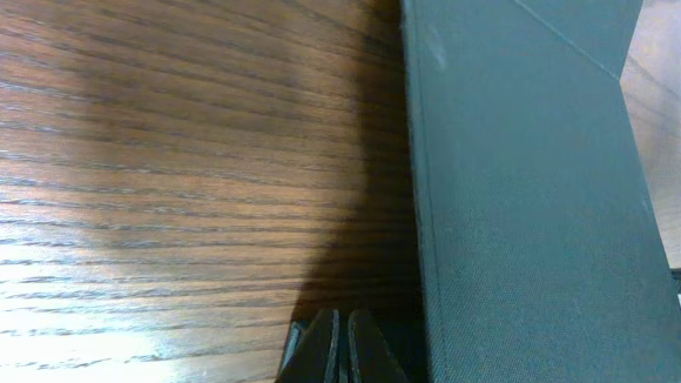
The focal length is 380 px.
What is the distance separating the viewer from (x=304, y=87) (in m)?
0.14

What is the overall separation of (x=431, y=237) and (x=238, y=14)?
0.09 m

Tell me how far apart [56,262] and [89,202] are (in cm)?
2.0

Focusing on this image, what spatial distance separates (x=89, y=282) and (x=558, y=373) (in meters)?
0.15

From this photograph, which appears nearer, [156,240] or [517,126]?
[156,240]

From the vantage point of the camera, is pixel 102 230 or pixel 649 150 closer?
pixel 102 230

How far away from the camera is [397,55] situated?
0.524 feet

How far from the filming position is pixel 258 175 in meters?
0.14

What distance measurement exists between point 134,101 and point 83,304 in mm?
64

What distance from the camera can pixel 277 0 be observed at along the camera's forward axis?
0.426 ft

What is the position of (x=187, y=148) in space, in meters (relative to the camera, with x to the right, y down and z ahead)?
(-0.050, -0.014, 0.124)

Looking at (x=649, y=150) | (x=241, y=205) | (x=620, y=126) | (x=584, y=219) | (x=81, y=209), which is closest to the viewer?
(x=81, y=209)

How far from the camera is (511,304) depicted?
12.4 cm

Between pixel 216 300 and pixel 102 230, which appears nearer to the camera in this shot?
pixel 102 230

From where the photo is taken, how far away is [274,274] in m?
0.15

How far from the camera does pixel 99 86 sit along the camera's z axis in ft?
0.35

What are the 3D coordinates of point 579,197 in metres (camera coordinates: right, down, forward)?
(0.109, 0.003, 0.173)

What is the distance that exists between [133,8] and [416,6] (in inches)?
3.65

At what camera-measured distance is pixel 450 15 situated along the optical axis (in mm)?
148

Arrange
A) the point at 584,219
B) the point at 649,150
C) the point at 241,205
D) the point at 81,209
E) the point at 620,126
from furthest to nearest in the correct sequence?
1. the point at 649,150
2. the point at 620,126
3. the point at 584,219
4. the point at 241,205
5. the point at 81,209

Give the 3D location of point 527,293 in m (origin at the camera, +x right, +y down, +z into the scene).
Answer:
(0.065, 0.035, 0.131)

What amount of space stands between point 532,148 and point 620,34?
0.14m

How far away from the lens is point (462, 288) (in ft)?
0.37
